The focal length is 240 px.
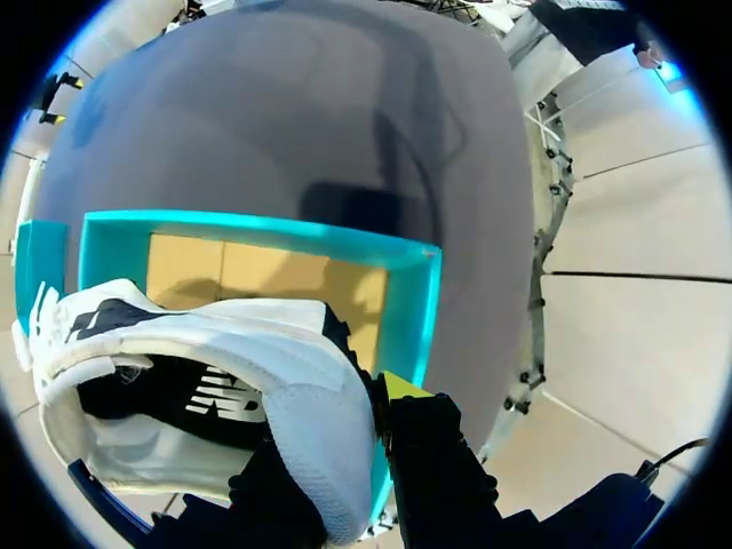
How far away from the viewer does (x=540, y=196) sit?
1.158 metres

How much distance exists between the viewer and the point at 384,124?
292mm

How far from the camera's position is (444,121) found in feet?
0.988

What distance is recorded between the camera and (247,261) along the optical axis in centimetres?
27.4

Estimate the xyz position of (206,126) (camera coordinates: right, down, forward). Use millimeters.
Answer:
(-248, -241, 262)

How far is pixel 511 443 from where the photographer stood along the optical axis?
104.5 cm

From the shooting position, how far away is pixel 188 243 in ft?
0.862

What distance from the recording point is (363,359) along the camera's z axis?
294 millimetres

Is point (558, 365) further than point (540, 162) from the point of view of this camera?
No

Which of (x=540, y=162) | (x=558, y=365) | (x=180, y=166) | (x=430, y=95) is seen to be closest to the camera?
(x=180, y=166)

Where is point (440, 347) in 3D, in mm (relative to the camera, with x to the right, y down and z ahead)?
(105, 92, 311)

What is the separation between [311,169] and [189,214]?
18.3 cm

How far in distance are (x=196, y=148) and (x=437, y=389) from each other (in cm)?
51.4

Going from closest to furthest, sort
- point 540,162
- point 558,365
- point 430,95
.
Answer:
point 430,95
point 558,365
point 540,162

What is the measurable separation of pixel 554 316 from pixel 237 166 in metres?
1.422

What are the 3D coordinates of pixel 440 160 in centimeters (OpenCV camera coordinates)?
(10.9, -16.9, 30.2)

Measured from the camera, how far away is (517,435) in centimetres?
104.7

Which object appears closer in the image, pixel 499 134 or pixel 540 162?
pixel 499 134

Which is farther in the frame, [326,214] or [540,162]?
[540,162]

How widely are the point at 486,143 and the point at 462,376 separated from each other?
368 mm

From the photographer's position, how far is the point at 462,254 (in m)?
0.310

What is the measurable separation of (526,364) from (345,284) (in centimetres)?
143.6

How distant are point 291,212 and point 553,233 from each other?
151.8cm
